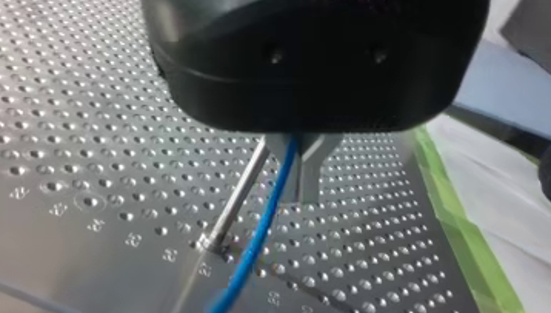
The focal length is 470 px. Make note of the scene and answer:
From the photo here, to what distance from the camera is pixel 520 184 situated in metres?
0.746

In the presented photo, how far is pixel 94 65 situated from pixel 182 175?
0.473 feet

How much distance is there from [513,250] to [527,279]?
4.5 centimetres

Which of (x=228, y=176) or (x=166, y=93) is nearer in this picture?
(x=228, y=176)

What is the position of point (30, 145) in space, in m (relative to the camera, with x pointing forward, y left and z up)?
(0.263, 0.139, 0.006)

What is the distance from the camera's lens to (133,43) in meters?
0.459

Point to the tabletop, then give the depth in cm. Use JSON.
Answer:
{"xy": [25, 122], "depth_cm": 27.8}

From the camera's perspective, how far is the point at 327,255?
0.304 metres

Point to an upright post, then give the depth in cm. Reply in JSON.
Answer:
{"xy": [234, 202], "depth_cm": 25.0}

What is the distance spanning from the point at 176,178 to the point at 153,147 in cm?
3.4

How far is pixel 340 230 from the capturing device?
342 mm

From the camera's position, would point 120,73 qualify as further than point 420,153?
No

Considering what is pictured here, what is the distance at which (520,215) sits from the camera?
58.6 centimetres

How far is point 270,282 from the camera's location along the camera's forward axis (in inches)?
10.14

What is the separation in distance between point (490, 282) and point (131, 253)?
11.30 inches

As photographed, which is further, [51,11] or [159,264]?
[51,11]

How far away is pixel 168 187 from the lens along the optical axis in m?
0.288

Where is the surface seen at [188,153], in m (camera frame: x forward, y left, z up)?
(0.333, 0.062, 0.002)

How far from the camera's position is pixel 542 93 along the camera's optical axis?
3.643ft
